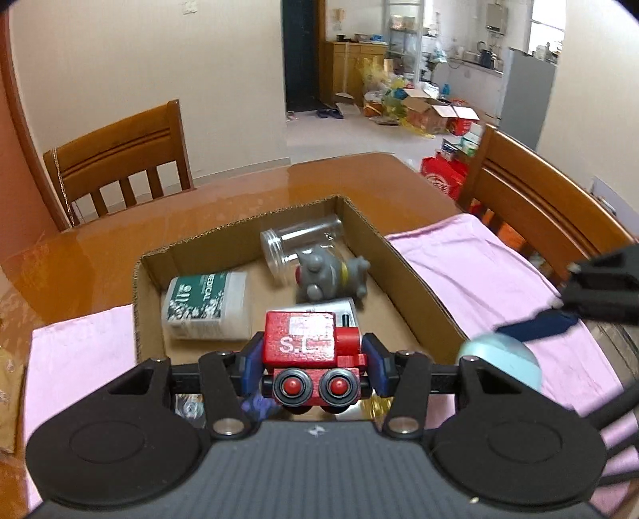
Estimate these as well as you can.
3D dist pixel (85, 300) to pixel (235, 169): 6.2 feet.
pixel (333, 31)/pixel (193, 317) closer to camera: Pixel (193, 317).
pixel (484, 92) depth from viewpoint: 10.4 feet.
